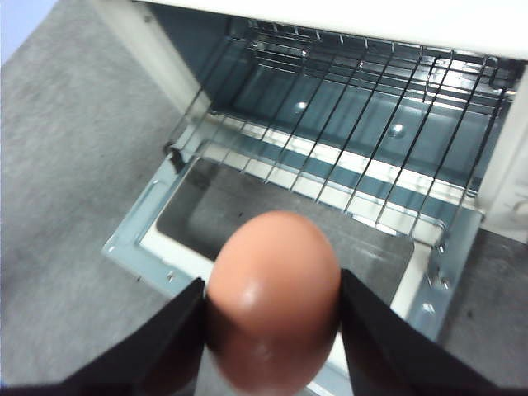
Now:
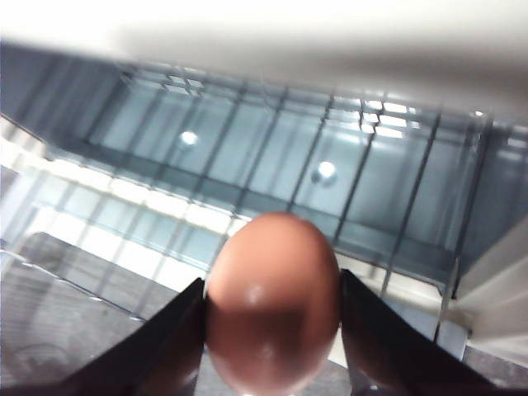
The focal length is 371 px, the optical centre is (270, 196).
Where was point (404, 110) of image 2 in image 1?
[453, 89]
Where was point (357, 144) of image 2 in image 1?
[421, 113]
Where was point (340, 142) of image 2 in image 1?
[409, 111]
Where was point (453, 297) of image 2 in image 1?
[474, 195]
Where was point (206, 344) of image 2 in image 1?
on the gripper
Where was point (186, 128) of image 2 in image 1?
[300, 99]
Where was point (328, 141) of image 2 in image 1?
[401, 110]
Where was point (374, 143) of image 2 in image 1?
[432, 112]
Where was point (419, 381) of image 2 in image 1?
on the gripper
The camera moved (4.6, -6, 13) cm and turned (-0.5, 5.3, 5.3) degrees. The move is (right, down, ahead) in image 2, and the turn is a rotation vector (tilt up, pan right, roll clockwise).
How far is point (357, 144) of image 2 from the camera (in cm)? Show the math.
In image 1: (421, 113)
Lens distortion: small
Without the rotation = (421, 113) rotated by (0.5, -5.3, -5.3) degrees = (375, 101)
Shift in y = 101 - 144 = -43 px
Pixels from centre = 101 - 196 = -95 px
Depth = (focal length * move down - pixels from centre * move ahead) / shift = (371 * (-6) - (-95) * 13) / (-43) = (-2226 - (-1235)) / (-43) = -991 / (-43) = 23.0 cm
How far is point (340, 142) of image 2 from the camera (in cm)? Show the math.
In image 1: (409, 111)
Lens distortion: small
Without the rotation = (409, 111) rotated by (0.5, -5.3, -5.3) degrees = (363, 99)
Shift in y = 99 - 142 = -43 px
Pixels from centre = 99 - 196 = -97 px
Depth = (focal length * move down - pixels from centre * move ahead) / shift = (371 * (-6) - (-97) * 13) / (-43) = (-2226 - (-1261)) / (-43) = -965 / (-43) = 22.4 cm
